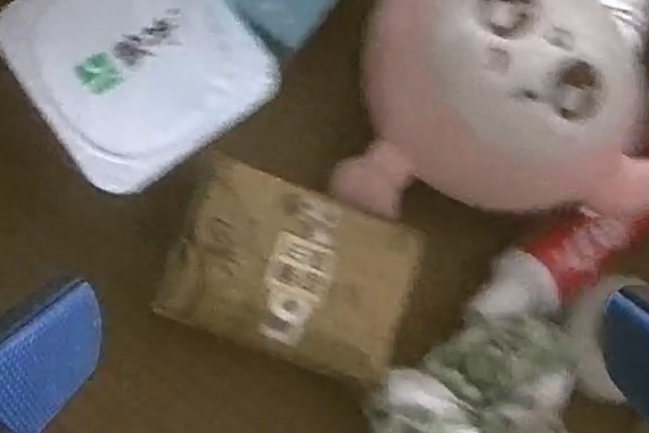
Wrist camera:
The answer for where the small brown kraft carton at (277, 269) is vertically in the image relative to the pink plush is down.
Horizontally in the image, the pink plush is, relative to the small brown kraft carton at (277, 269), to the right.
